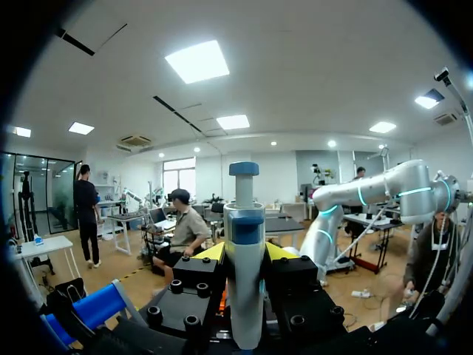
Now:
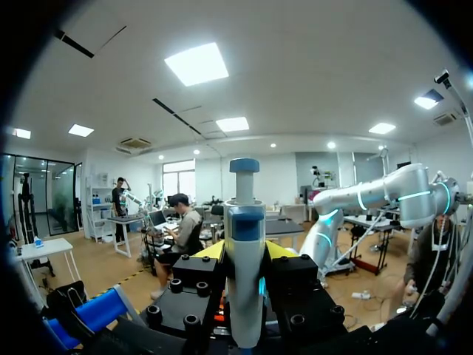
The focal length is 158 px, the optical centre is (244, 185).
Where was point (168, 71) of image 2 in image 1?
[169, 68]
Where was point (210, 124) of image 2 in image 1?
[210, 122]
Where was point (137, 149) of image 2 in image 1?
[137, 146]
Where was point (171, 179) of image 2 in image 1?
[171, 177]
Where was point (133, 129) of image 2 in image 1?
[133, 127]
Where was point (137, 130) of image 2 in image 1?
[138, 128]
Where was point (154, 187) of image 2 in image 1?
[154, 185]
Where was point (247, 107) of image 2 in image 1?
[248, 105]
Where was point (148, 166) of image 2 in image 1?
[148, 163]
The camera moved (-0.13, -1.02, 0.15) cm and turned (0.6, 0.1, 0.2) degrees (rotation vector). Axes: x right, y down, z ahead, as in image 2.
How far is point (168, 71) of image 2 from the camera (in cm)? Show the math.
Match in image 1: (169, 68)
Lens distortion: too large to triangulate
Depth ~ 131.9 cm
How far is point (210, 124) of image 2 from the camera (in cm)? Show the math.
Match in image 1: (210, 122)
Lens distortion: too large to triangulate
Depth ~ 306.0 cm
